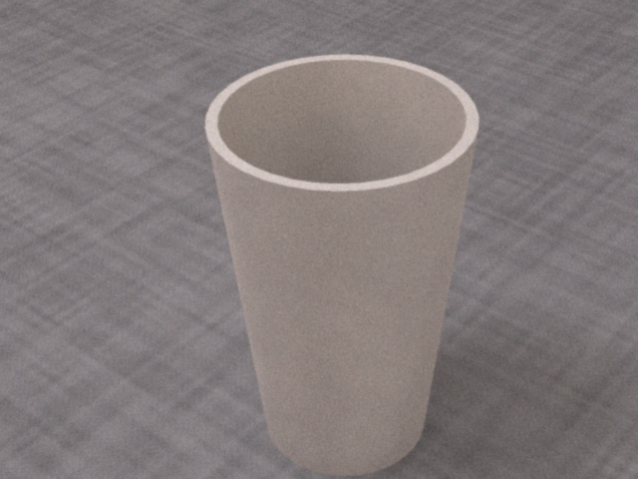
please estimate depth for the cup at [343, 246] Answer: 261 mm
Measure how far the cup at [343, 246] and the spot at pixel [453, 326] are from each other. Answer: 118 mm
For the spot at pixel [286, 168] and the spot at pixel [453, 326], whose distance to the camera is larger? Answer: The spot at pixel [453, 326]
